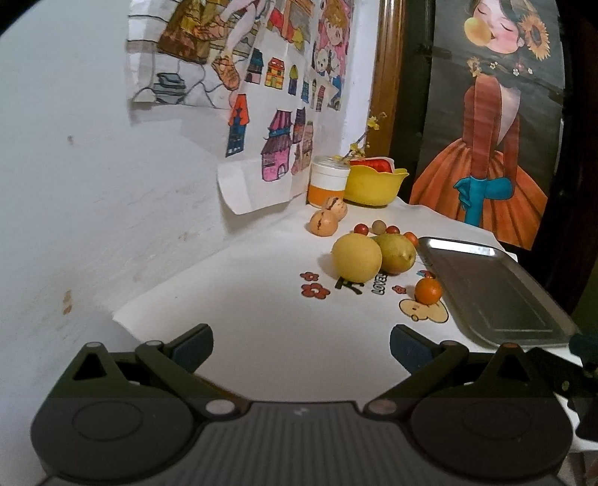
- Which is the narrower of the two in the real world, the small orange fruit at 428,291 or the round yellow lemon-like fruit at 355,254?
- The small orange fruit.
- To bring the silver metal tray at 490,296 to the round yellow lemon-like fruit at 355,254, is the motion to the right or to the left in the image?
- Left.
- Looking through the camera, how would the small orange fruit at 428,291 have to move, left/right, up/down and forward/back, to end up at the round yellow lemon-like fruit at 355,254?
- Left by 8.3 centimeters, then up by 4.1 centimeters, then forward by 1.3 centimeters.
